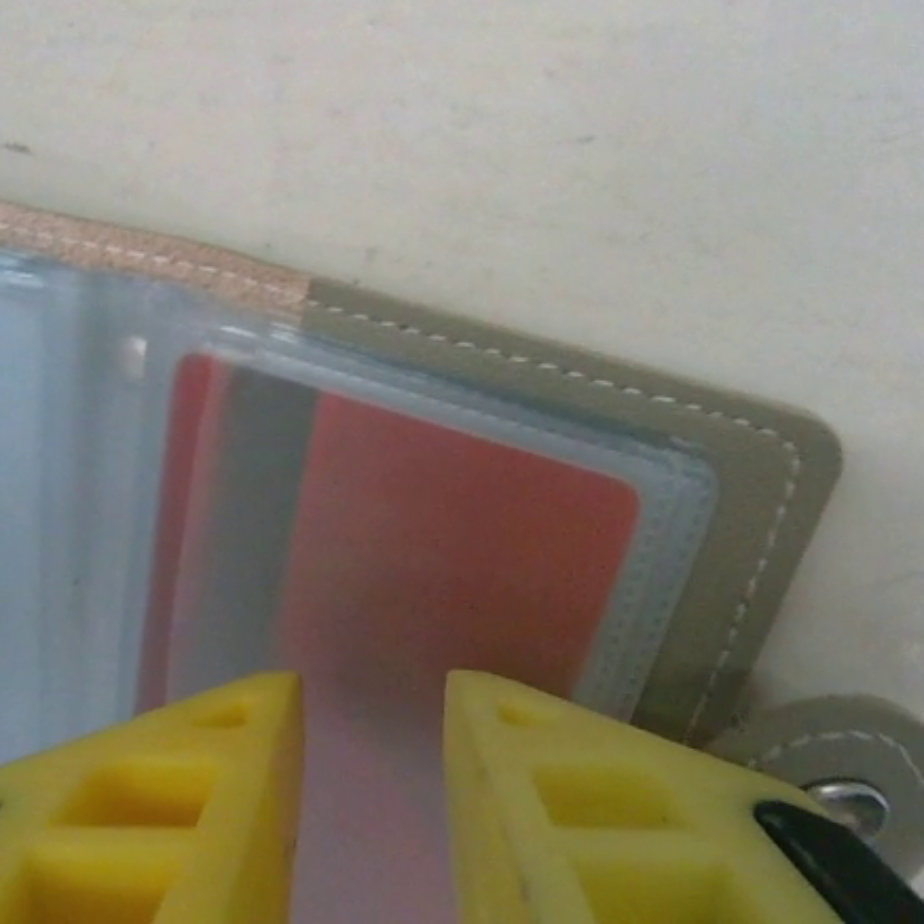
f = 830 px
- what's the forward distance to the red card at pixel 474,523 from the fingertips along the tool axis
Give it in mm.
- Still 11 millimeters.
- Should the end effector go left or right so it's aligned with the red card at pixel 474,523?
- Right, no doubt.
